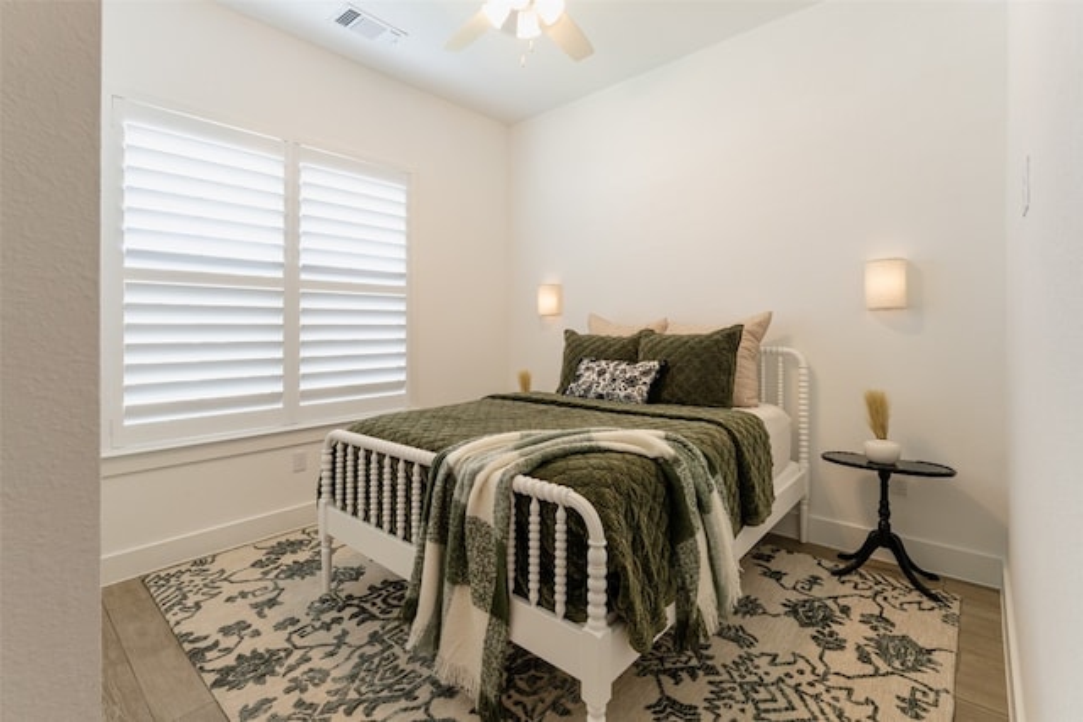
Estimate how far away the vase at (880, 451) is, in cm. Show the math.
Edge pixels: (863, 451), (900, 451)
Actual size ≈ 17.7 cm
Size in pixels = 900 − 863 = 37 px
Focal length ≈ 500 px
Distance from the camera = focal length × actual size ÷ size in pixels = 500 × 17.7 ÷ 37 = 239.2 cm
